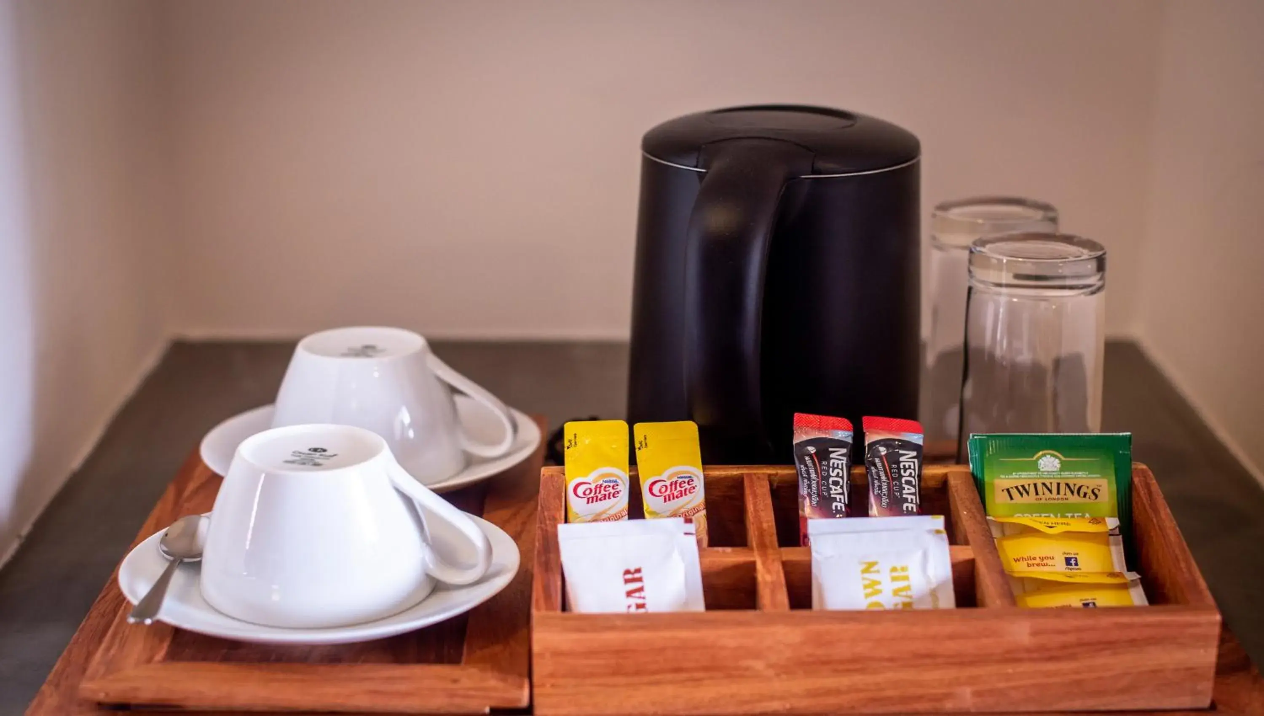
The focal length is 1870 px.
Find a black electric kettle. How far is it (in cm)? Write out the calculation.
Position in the image: (775, 274)
Edges: (737, 461), (808, 108)
Apparent span = √((808 - 737)² + (461 - 108)²) = 360 px
Physical span ≈ 16.2 cm
Depth = focal length · physical span / apparent span = 1870 · 16.2 / 360 = 84.2 cm
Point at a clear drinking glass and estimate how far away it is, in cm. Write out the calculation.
Position in the image: (953, 296)
Edges: (928, 442), (989, 197)
Apparent span = √((989 - 928)² + (442 - 197)²) = 252 px
Physical span ≈ 13.4 cm
Depth = focal length · physical span / apparent span = 1870 · 13.4 / 252 = 99.4 cm
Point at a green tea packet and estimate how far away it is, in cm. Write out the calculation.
Position in the image: (1054, 475)
Edges: (970, 467), (1131, 481)
Apparent span = √((1131 - 970)² + (481 - 467)²) = 162 px
Physical span ≈ 6.8 cm
Depth = focal length · physical span / apparent span = 1870 · 6.8 / 162 = 78.5 cm
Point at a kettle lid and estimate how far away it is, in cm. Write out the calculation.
Position in the image: (788, 125)
Edges: (646, 133), (919, 145)
Apparent span = √((919 - 646)² + (145 - 133)²) = 273 px
Physical span ≈ 12.5 cm
Depth = focal length · physical span / apparent span = 1870 · 12.5 / 273 = 85.6 cm
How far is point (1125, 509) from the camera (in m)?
0.78
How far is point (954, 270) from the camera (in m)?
0.99
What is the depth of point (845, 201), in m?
0.83
